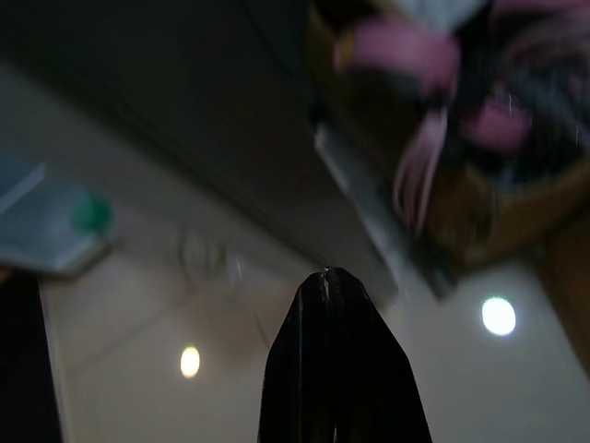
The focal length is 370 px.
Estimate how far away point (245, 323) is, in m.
0.835
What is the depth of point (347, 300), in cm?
8.7
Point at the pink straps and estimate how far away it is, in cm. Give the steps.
Position in the image: (415, 175)
Opposite edges: (398, 163), (436, 173)
Size in the image = √((436 − 398)² + (173 − 163)²) = 39 px
Actual size ≈ 4.6 cm
Distance = focal length × actual size / size in the image = 370 × 4.6 / 39 = 43.6 cm
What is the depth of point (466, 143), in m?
0.429
